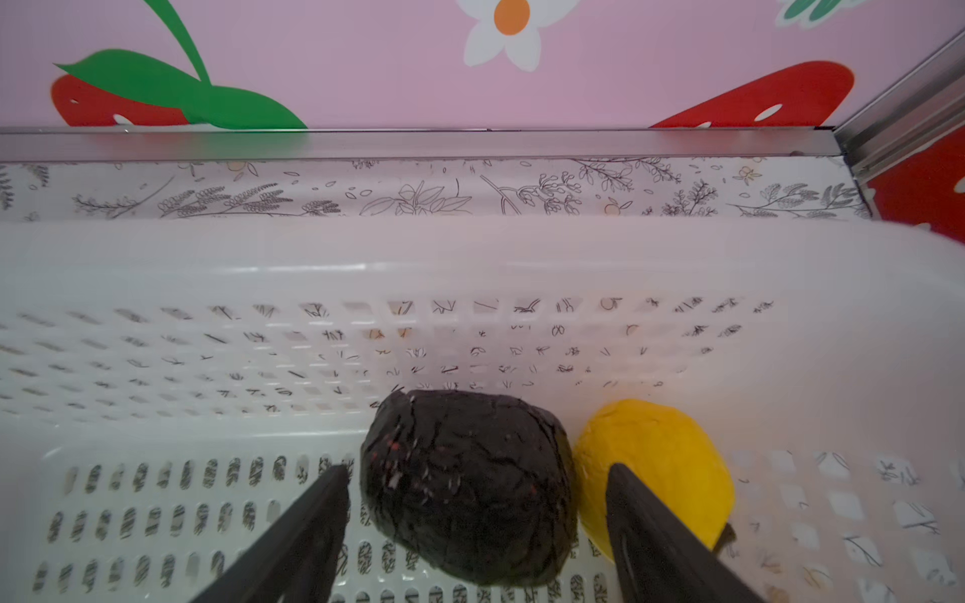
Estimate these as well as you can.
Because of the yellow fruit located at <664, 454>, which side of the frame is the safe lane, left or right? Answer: left
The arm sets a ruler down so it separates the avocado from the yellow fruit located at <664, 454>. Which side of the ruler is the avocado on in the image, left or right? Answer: left
